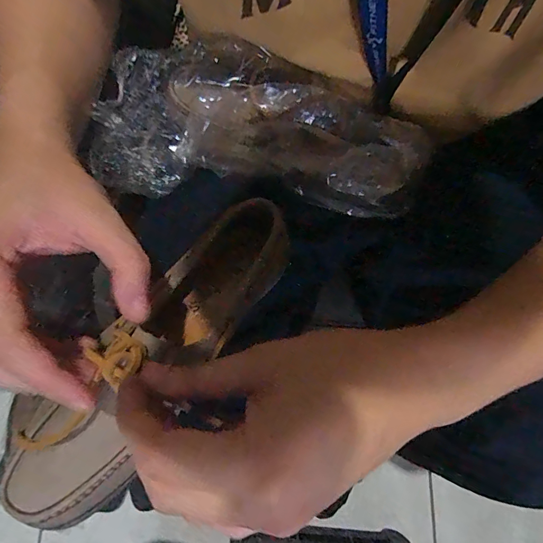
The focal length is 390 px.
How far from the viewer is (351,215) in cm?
38.4

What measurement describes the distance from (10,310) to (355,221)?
29.6 centimetres

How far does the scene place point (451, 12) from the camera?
25.4 cm

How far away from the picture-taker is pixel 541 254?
25.5cm

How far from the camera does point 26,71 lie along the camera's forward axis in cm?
26.1

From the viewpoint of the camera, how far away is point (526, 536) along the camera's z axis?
747 millimetres

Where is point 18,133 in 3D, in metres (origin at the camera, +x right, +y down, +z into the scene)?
(-0.157, -0.086, 0.242)

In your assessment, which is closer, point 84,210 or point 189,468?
point 189,468

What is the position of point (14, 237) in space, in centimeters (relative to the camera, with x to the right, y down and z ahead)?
(-12.7, -1.7, 19.2)

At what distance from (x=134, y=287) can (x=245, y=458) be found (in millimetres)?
104

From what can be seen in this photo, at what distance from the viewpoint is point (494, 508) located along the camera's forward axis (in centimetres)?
75.3

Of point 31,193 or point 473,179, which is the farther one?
point 473,179

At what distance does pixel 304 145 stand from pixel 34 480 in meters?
0.318

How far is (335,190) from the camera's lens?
0.377m

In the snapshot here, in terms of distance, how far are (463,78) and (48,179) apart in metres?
0.304

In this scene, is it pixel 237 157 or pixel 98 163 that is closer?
pixel 98 163

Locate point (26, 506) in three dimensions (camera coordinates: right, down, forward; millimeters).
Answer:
(-142, 136, 226)

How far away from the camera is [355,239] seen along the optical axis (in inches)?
15.22

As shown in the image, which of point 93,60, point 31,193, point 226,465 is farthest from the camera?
point 93,60

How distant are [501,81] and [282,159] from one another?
181 mm

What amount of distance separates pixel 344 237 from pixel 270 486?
0.278 meters

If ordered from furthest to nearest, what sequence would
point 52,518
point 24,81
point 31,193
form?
1. point 24,81
2. point 52,518
3. point 31,193

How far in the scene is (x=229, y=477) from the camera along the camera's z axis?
14.9 cm
